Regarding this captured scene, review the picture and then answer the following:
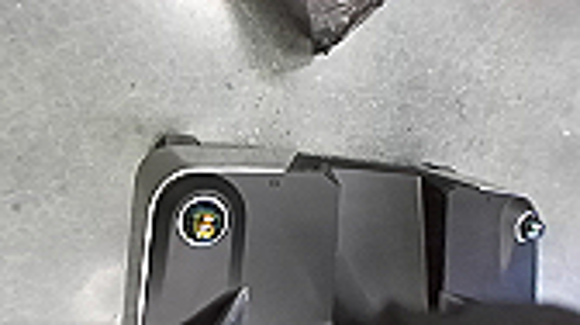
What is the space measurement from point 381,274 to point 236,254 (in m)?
0.242

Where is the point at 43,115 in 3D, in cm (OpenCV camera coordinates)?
(-40.0, -7.6, 50.7)

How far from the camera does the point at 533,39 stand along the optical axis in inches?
37.17

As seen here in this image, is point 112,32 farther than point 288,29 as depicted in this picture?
No

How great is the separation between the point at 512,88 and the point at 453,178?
593 mm

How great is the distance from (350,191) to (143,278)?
0.969ft

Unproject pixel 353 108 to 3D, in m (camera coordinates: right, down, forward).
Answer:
(0.147, -0.123, 0.719)

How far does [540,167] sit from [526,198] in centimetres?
62.1

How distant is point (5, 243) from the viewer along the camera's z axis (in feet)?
1.730

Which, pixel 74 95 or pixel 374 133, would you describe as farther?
pixel 374 133

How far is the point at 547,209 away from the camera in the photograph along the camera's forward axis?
1.061 m

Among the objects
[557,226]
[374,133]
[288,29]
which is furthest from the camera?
[557,226]

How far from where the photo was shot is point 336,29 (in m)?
0.501

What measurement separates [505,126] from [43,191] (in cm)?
116.0

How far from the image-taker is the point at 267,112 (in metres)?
0.637

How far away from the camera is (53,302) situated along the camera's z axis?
564 millimetres

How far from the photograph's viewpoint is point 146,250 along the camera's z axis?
32.1 cm

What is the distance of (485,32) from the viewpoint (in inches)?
34.20

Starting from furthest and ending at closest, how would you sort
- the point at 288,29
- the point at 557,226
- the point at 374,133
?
the point at 557,226, the point at 374,133, the point at 288,29

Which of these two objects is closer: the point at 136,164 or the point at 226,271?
the point at 226,271

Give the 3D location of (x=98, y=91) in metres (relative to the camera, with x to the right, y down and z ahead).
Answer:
(-0.324, -0.120, 0.530)

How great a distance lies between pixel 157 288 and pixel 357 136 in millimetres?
538

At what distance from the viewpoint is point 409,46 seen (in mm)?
770
